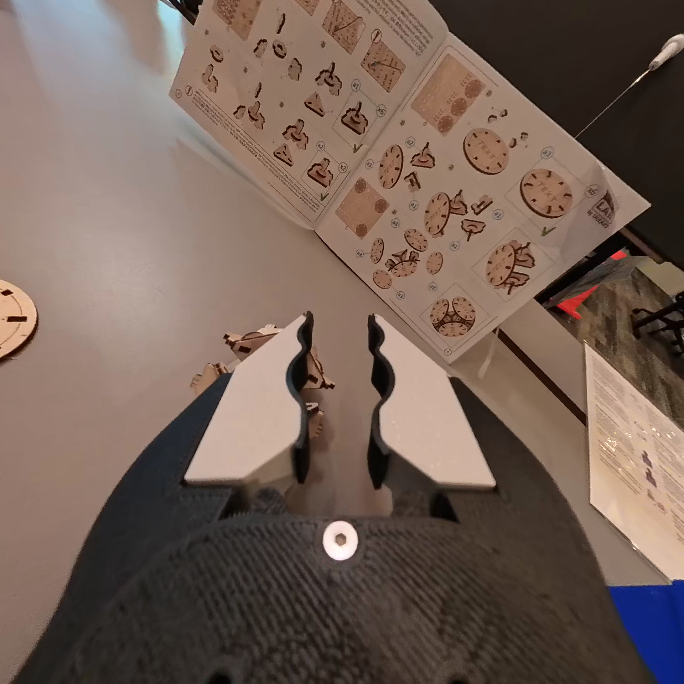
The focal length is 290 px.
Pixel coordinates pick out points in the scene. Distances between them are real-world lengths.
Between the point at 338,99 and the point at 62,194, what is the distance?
20.6 cm

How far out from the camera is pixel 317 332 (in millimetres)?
213

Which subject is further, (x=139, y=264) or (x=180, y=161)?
(x=180, y=161)

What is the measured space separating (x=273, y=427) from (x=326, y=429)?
104 mm

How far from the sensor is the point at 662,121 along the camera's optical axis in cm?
19.0

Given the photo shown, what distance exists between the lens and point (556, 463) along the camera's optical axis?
254mm

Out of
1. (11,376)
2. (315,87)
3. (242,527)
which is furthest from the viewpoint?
(315,87)

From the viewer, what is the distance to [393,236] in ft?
0.82

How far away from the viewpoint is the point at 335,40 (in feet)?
0.71

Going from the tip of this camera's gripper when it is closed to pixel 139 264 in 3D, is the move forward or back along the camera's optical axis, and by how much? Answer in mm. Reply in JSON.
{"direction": "forward", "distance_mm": 25}

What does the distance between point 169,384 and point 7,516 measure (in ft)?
0.22

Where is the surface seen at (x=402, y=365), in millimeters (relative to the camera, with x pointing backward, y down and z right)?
(-98, 8, 21)

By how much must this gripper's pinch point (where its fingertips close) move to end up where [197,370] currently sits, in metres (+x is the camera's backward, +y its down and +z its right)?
(-0.006, 0.030, -0.080)

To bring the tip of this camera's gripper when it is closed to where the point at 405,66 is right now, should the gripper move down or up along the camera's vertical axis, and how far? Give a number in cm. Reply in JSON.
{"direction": "up", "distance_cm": 18.8}

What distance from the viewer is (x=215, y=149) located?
27.8 cm

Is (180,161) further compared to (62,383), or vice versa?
(180,161)

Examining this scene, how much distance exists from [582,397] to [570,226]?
0.23m

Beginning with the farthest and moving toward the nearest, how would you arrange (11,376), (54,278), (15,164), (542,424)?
(542,424)
(15,164)
(54,278)
(11,376)

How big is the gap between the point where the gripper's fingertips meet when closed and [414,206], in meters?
0.14

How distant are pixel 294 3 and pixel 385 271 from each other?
0.21 metres

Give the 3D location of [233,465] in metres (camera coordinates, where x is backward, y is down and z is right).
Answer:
(-0.066, 0.028, -0.025)

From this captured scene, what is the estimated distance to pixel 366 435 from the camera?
7.26 inches

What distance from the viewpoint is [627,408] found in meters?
0.38

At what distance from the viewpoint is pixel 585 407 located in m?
0.33

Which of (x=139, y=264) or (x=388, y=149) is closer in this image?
(x=139, y=264)

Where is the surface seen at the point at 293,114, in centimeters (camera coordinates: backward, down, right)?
(-24.3, -19.3, -4.1)

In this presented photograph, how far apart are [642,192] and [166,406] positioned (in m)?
0.33
